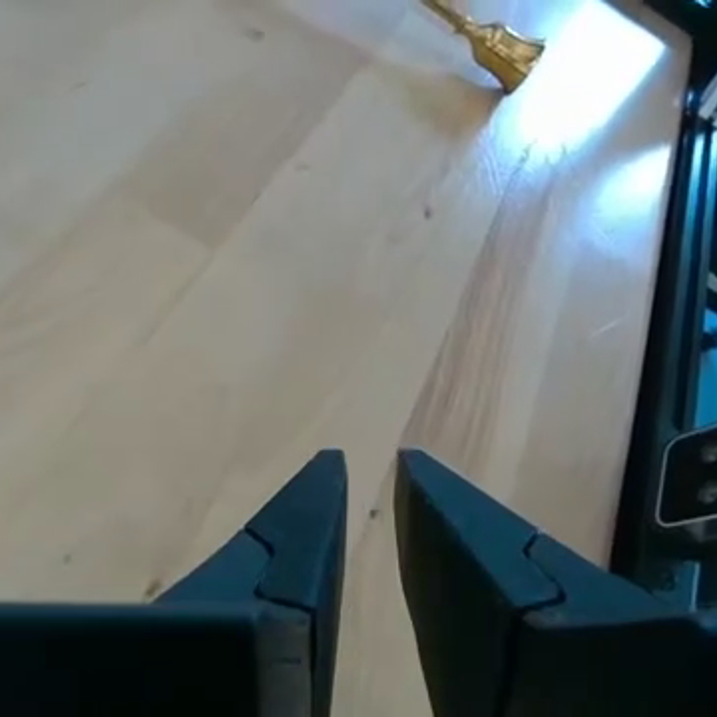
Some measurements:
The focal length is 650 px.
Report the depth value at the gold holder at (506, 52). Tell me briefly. 12.9 inches from the camera.
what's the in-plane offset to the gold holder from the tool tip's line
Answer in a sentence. Jog 3.6 inches to the right and 3.7 inches up.
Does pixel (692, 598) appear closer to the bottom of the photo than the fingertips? Yes.
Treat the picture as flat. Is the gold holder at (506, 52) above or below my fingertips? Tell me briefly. In the picture, the gold holder at (506, 52) is above the fingertips.
